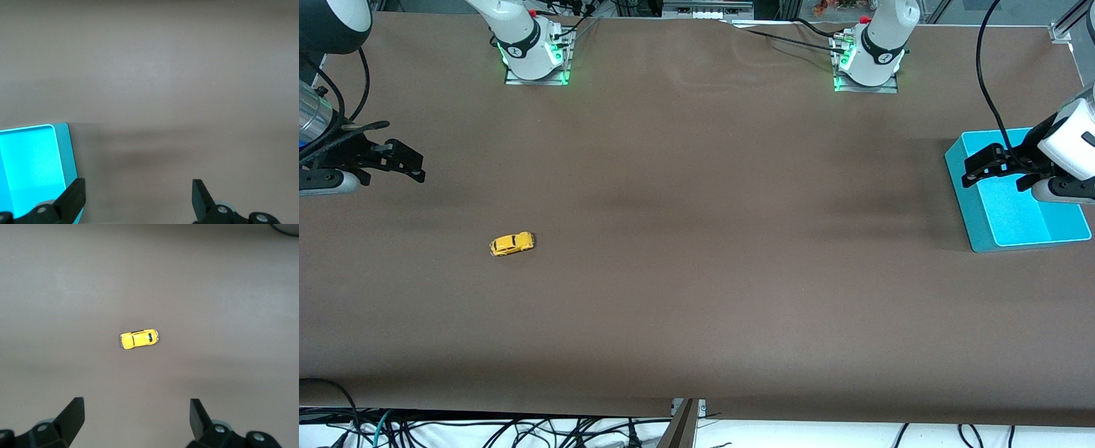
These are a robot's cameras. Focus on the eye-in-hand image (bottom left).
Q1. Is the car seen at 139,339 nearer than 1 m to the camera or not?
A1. yep

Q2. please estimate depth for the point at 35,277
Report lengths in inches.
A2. Somewhere near 20.5 in.

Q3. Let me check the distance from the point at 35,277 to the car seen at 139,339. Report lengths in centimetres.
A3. Somewhere around 35.3 cm.

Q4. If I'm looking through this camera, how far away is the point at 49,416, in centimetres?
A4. Depth: 57.1 cm.

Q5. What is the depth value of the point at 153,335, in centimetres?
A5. I'd say 52.2 cm.

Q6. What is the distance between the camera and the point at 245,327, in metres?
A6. The depth is 0.539 m.

